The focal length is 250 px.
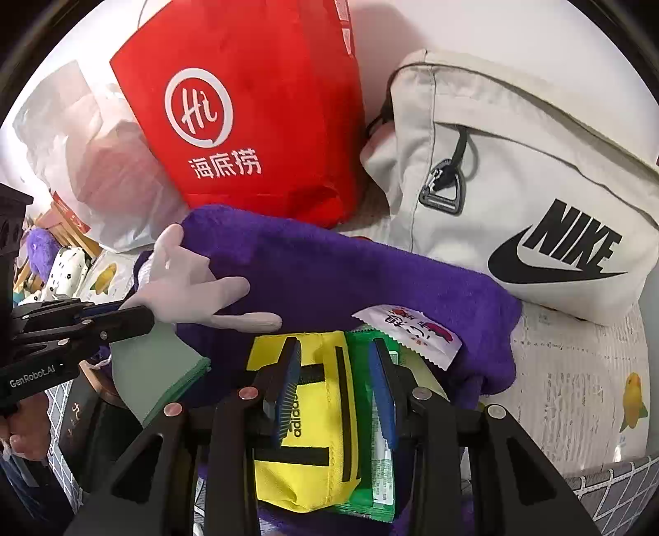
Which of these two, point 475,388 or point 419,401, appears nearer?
point 419,401

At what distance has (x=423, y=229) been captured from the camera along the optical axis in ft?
0.596

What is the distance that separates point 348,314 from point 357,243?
0.057 m

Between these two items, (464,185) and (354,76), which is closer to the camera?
(464,185)

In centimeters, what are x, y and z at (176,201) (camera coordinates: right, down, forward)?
(-22.8, -11.4, 30.0)

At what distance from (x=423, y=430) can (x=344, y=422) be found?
2.58 inches

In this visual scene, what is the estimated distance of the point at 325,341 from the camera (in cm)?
14.2

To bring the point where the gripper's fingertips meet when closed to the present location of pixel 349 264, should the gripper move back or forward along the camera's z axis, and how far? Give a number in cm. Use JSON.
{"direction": "forward", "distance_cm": 8.1}

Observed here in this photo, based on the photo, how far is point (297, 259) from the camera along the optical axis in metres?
0.233

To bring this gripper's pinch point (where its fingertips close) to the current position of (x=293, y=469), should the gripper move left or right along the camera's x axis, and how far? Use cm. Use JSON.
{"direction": "left", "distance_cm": 2.3}

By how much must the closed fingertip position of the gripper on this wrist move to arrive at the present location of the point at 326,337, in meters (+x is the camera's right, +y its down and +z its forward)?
(-0.006, -0.004, 0.015)

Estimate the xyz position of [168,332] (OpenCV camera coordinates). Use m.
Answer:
(-0.114, 0.036, 0.144)

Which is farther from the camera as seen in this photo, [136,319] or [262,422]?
[136,319]

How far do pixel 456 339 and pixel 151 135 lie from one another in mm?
353

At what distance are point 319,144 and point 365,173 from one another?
9.4 centimetres

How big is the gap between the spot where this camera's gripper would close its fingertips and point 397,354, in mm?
39

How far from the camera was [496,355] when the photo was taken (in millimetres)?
133

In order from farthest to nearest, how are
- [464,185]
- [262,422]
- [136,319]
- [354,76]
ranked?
[354,76]
[464,185]
[136,319]
[262,422]

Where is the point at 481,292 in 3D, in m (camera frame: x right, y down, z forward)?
(0.105, 0.008, 0.159)

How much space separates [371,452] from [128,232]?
1.261 ft

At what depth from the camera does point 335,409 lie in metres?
0.120

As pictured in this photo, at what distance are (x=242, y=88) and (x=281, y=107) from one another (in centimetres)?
3.6

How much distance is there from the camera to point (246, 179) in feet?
0.731

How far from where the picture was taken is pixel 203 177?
0.236m

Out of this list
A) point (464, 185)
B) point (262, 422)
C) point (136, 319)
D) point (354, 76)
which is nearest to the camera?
point (262, 422)

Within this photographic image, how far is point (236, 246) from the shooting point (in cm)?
25.7

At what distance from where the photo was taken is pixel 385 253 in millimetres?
193
